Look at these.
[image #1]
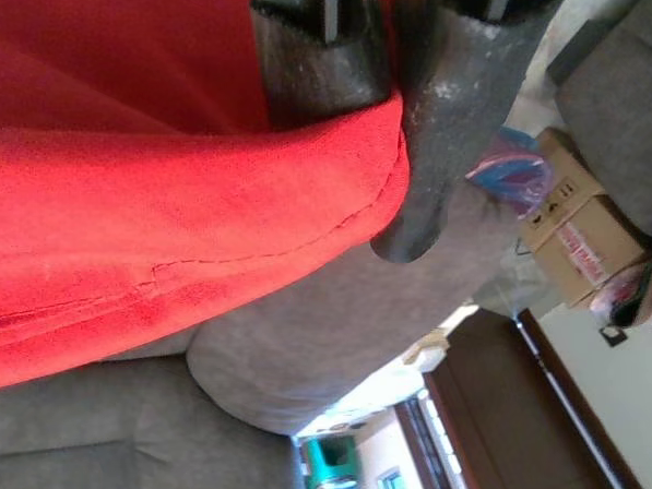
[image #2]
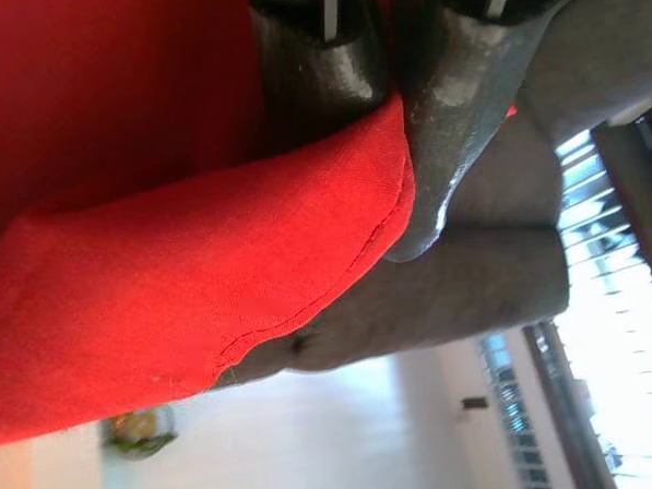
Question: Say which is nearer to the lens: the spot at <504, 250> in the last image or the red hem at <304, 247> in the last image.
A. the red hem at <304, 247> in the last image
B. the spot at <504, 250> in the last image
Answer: A. the red hem at <304, 247> in the last image

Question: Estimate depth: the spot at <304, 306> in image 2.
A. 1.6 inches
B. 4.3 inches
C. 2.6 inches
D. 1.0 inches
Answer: C. 2.6 inches

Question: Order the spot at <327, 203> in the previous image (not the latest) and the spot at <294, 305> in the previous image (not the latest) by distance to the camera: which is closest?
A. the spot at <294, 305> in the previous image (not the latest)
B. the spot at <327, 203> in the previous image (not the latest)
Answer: B. the spot at <327, 203> in the previous image (not the latest)

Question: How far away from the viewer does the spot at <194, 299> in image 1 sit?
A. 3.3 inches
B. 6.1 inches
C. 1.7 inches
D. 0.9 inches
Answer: A. 3.3 inches

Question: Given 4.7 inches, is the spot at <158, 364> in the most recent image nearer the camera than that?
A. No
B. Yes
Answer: B. Yes

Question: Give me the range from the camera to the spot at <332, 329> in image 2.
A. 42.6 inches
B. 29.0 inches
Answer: B. 29.0 inches

